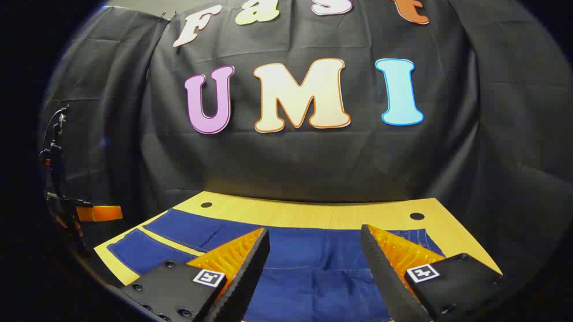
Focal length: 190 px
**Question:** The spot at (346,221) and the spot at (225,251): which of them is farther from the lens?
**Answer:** I'd go with the spot at (346,221).

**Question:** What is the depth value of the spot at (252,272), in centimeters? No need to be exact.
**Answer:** The depth is 10 cm.

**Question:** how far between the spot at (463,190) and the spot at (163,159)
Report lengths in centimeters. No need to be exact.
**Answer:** It comes to 144 cm.

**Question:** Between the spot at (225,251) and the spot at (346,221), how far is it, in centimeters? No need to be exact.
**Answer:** It's about 50 cm.

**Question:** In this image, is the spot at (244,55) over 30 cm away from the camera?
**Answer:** yes

